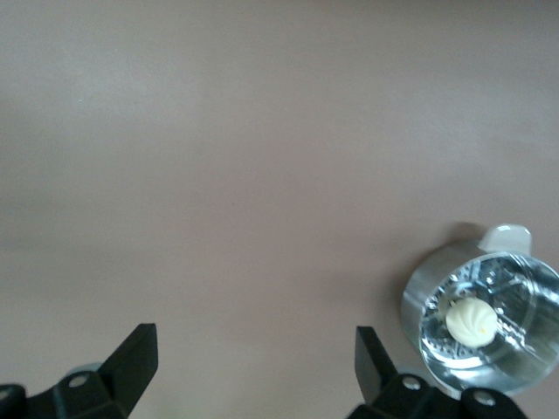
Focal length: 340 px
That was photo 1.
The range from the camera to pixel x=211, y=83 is 49.9 centimeters.
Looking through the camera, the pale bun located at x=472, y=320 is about 53.6 centimeters away.
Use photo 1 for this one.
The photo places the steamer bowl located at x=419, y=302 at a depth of 51.0 centimeters.
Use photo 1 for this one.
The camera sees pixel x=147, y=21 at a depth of 48.1 centimeters.
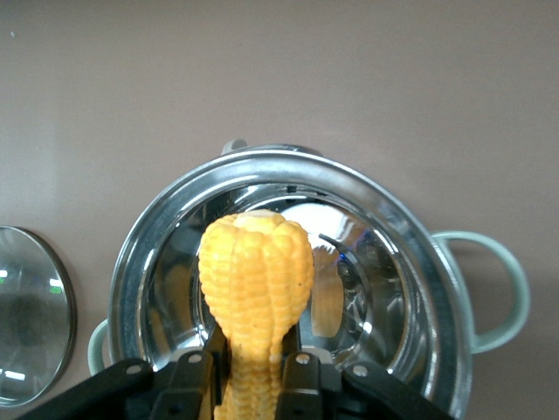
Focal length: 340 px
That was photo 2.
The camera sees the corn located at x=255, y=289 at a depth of 12.9 centimeters.
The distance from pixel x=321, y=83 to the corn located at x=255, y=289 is 27.0 centimeters.
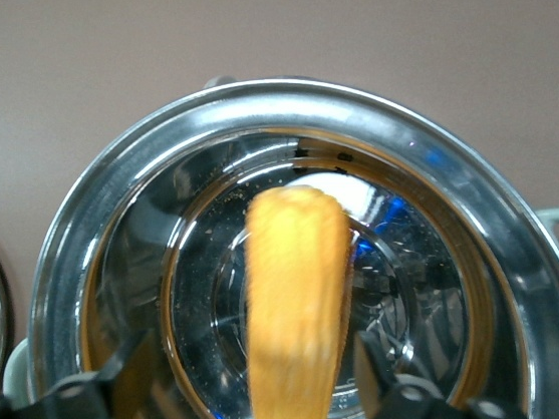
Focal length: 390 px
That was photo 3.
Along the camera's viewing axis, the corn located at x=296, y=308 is 17.4 centimeters out.
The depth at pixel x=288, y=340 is 17.4 centimeters.
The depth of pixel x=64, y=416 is 9.9 centimeters.
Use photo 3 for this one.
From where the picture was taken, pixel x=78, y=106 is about 35.0 centimeters away.
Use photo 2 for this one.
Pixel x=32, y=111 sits 45.2 centimeters from the camera.
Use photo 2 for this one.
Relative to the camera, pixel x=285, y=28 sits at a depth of 35.3 centimeters.
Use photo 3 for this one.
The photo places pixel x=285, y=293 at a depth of 17.5 centimeters.
